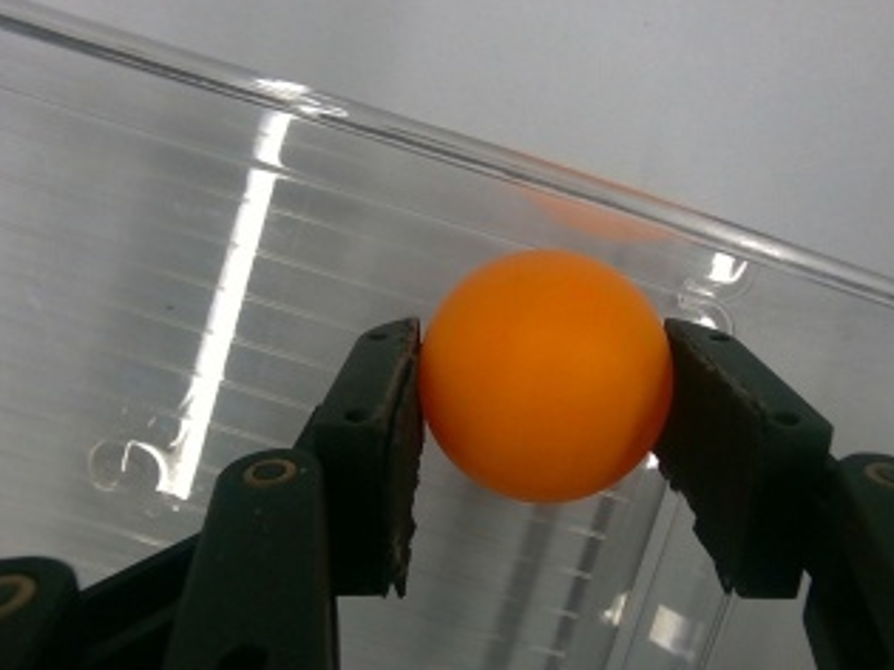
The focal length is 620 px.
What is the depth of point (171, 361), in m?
0.15
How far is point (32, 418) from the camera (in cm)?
14.8
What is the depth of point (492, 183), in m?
0.14
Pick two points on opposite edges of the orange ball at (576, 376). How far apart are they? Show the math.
Physical size ≈ 3.6 cm
Opposite edges: (421, 376), (671, 376)
Size in pixels = 671 - 421 = 250 px
